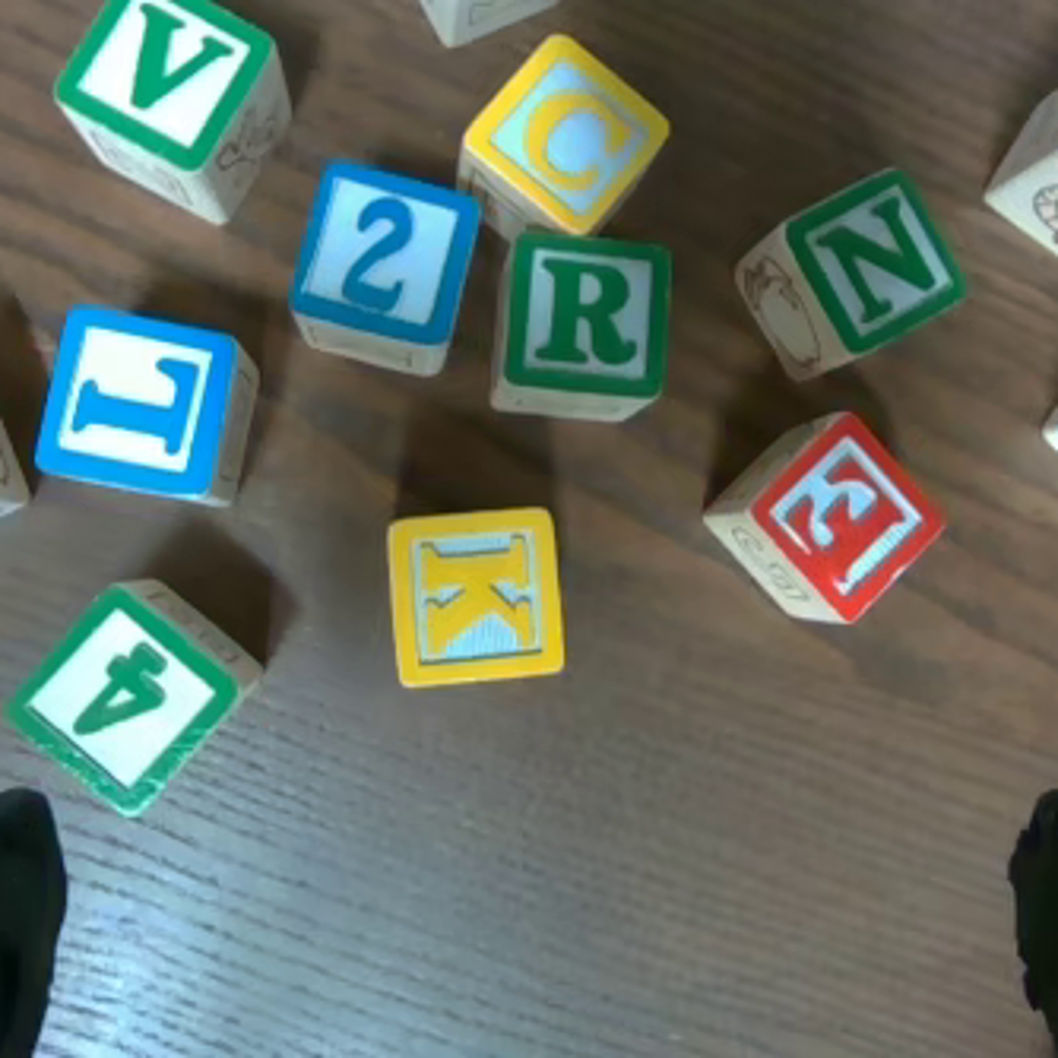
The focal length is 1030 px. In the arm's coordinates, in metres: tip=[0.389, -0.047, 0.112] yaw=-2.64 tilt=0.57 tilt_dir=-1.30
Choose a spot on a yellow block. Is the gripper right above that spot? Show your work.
Yellow block: at (476, 600)
Spot straight below the gripper: (441, 705)
Offset right in the picture ≈ 0.004 m
Offset up in the picture ≈ 0.023 m
Picture right, in the arm's axes = (cos(yaw), sin(yaw)) = (cos(-2.64), sin(-2.64)) = (-0.877, -0.481)
Picture up, in the arm's axes = (-sin(yaw), cos(yaw)) = (0.481, -0.877)
Move = offset right × picture right + offset up × picture up = 0.004 × (-0.877, -0.481) + 0.023 × (0.481, -0.877) = (0.008, -0.022) m
New position = tip + move = (0.389, -0.047) + (0.008, -0.022) = (0.397, -0.069) m
Distance to move = √(0.008² + (-0.022)²) = 0.023 m
Lined up (within 0.02 m)? 0.023 ≥ 0.02, so no
